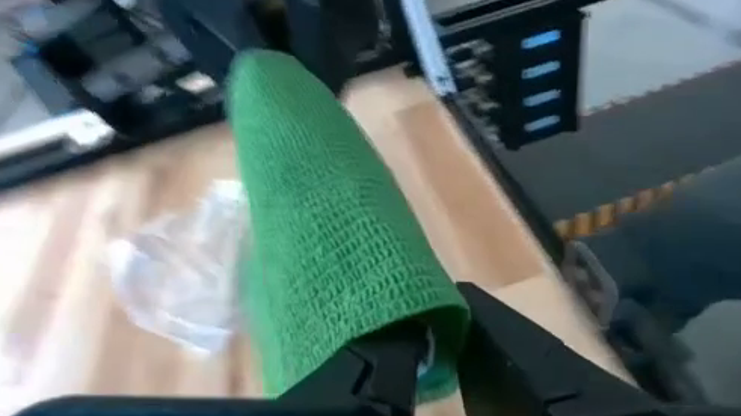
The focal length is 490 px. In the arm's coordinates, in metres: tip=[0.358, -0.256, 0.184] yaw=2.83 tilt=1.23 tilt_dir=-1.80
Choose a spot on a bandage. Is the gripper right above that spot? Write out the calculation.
Bandage: pixel (323, 234)
Spot straight below the gripper: (431, 307)
Gap right in the image ≈ -0.018 m
Gap up in the image ≈ 0.003 m
Image right, in the arm's axes = (cos(yaw), sin(yaw)) = (cos(2.83), sin(2.83)) = (-0.952, 0.307)
Image up, in the arm's axes = (-sin(yaw), cos(yaw)) = (-0.307, -0.952)
Move = gap right * image right + gap up * image up = -0.018 * (-0.952, 0.307) + 0.003 * (-0.307, -0.952) = (0.016, -0.008) m
New position = tip + move = (0.358, -0.256) + (0.016, -0.008) = (0.374, -0.264) m
Distance to move = sqrt(0.016^2 + (-0.008)^2) = 0.018 m
Lined up (within 0.02 m)? 0.018 < 0.02, so yes
